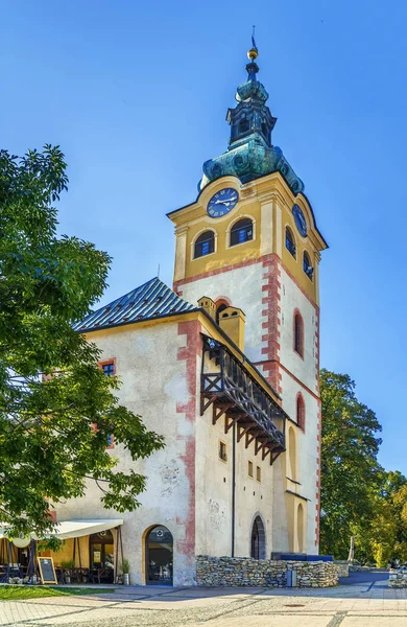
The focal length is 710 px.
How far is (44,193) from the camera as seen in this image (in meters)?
9.77

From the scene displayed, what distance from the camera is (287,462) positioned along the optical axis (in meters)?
30.9

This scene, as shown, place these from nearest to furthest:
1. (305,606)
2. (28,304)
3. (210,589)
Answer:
(28,304) → (305,606) → (210,589)

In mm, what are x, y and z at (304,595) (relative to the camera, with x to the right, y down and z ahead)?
(2581, 7207, 18141)

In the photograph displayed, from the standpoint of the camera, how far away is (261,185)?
3584 cm

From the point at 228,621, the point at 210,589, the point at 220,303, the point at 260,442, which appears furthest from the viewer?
the point at 220,303

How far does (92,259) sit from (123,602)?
880 cm

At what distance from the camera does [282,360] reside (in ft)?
108

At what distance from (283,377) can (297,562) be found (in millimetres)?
12585

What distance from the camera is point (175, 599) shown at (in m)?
16.5

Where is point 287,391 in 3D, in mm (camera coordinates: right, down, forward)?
(3905, 3614, 32906)

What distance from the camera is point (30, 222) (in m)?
9.59

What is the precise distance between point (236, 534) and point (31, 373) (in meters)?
15.6

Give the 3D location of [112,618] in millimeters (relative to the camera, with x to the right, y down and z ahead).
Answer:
(-1662, 5536, 12883)

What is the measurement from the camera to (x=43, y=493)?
11.0 metres

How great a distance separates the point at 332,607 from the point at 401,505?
46.4 m

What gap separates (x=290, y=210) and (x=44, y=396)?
27833 millimetres

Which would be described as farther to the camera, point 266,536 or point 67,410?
point 266,536

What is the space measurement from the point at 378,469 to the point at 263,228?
17669mm

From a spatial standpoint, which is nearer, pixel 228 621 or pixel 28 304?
pixel 28 304

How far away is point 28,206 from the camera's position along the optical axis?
9461 millimetres

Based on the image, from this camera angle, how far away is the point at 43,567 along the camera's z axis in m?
19.8

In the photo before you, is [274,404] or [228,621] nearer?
[228,621]
